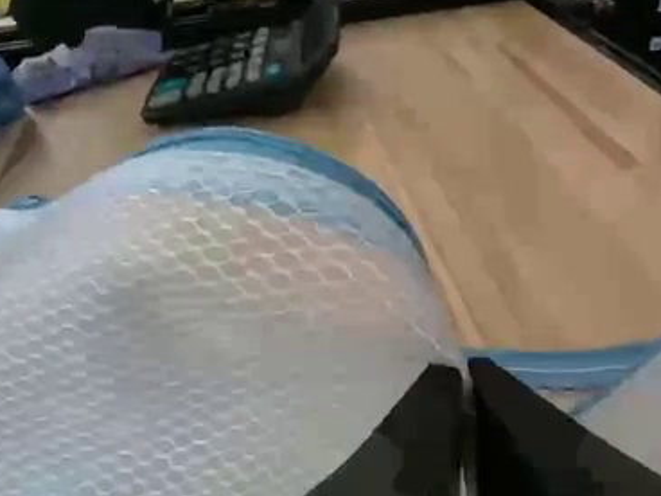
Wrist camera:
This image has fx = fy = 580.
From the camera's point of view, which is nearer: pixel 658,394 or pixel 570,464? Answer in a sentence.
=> That's pixel 570,464.
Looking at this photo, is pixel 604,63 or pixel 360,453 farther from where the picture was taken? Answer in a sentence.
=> Pixel 604,63 is further away.
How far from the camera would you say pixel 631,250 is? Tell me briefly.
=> Maybe 0.263 m.
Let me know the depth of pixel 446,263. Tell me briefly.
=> Estimated at 0.276 m.
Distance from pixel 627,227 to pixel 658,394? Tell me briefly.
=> Estimated: 0.108 m.
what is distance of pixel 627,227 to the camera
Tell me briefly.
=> About 0.277 m.
